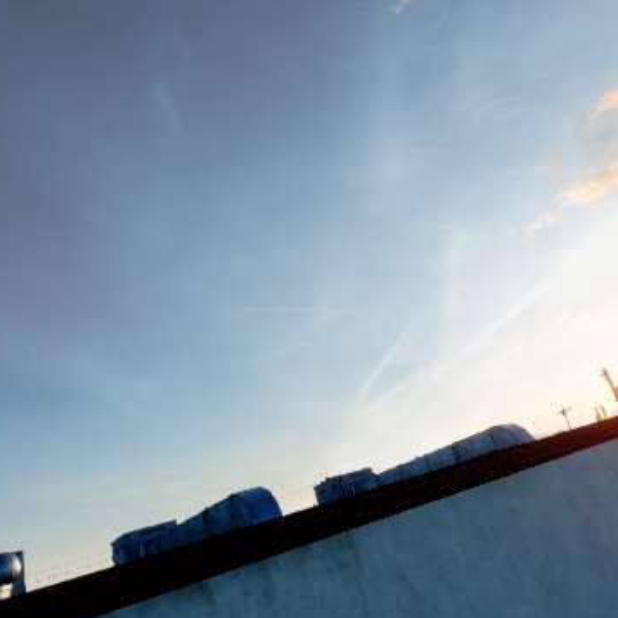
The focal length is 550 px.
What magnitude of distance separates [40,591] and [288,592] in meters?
1.71

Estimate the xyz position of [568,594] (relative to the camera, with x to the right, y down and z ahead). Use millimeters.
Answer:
(2685, 2940, 5552)

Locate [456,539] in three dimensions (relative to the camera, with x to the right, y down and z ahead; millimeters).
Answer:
(1439, 2213, 5274)

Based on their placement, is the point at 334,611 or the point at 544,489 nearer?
the point at 334,611

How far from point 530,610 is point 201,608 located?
3199 millimetres

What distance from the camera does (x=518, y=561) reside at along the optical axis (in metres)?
5.47

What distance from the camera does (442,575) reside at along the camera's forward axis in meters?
5.05

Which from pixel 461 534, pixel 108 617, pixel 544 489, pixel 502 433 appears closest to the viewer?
pixel 108 617

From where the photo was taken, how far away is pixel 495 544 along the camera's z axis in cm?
544

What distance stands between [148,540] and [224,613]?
26.9 ft

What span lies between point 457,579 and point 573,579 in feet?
5.08

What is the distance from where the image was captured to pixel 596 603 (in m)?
5.65

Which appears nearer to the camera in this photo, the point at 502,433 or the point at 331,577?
the point at 331,577

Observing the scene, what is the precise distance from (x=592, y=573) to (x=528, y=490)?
109 cm

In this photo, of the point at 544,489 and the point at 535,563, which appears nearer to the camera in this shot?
the point at 535,563

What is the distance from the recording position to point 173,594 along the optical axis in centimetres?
412

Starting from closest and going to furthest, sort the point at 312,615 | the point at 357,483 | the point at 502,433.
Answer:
the point at 312,615
the point at 502,433
the point at 357,483

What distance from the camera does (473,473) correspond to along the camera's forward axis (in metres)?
5.60

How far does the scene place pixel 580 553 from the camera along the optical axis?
19.2ft

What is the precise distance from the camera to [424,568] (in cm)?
501

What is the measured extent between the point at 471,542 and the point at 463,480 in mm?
567

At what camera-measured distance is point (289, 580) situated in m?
4.48

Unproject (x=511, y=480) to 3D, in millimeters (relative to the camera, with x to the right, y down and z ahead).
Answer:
(2226, 1877, 5882)
